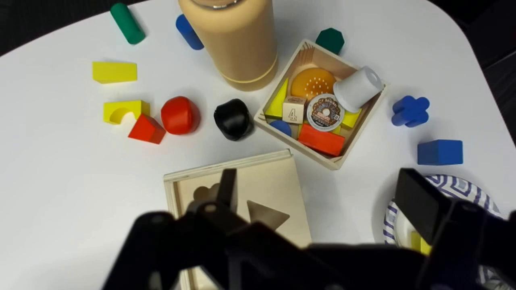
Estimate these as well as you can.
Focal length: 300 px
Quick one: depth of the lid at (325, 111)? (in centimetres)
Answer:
39.6cm
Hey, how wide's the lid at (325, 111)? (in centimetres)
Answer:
4.6cm
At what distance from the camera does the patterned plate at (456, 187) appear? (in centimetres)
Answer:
40.8cm
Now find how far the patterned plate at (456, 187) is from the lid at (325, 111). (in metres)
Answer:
0.211m
